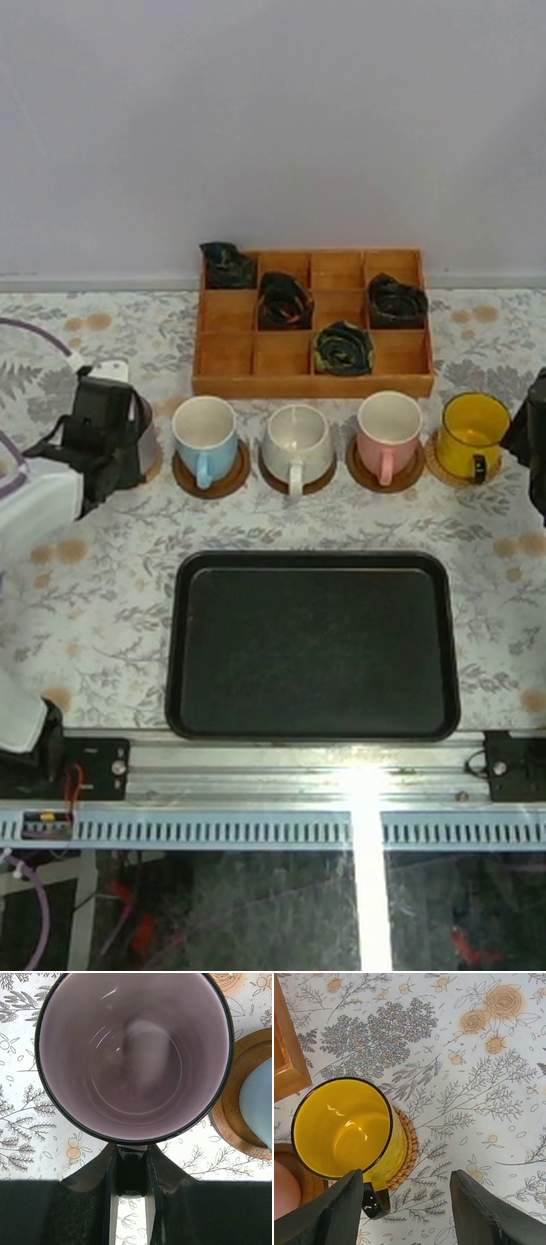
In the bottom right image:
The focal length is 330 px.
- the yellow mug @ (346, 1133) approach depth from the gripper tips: 14.7 cm
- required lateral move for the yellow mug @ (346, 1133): Left
